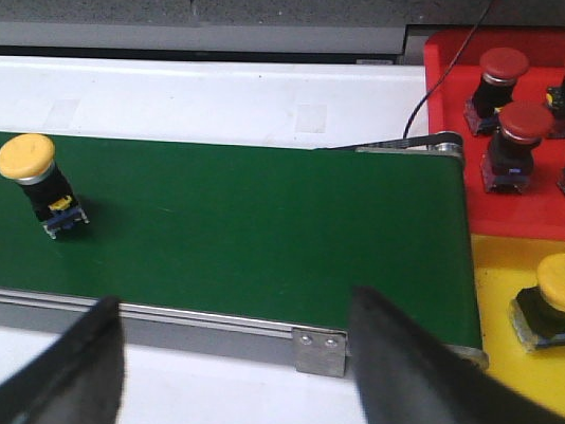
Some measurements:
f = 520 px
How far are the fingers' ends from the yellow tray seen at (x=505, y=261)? 13.7 inches.
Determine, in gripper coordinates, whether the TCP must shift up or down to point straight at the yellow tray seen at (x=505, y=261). Down.
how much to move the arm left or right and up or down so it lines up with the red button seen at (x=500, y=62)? Right by 8.6 inches; up by 0.6 inches.
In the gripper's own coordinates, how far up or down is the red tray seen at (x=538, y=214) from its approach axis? Down by 3.9 inches.
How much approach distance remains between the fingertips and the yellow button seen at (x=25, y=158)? 8.6 inches.
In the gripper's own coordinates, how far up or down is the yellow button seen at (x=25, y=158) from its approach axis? Down by 1.1 inches.
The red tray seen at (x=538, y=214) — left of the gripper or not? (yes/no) No.
